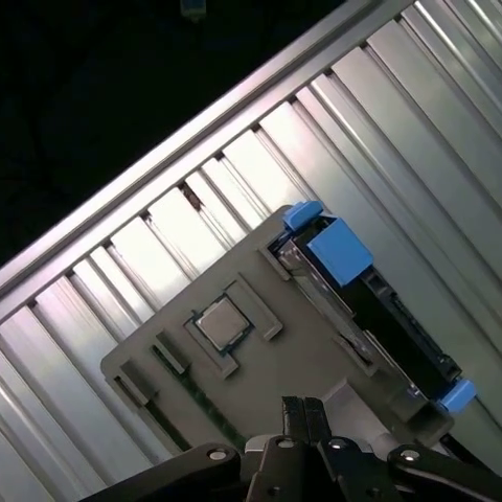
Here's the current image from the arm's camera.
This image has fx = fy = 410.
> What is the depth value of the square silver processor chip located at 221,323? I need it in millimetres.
330 mm
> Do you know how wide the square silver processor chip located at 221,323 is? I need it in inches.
1.3 in
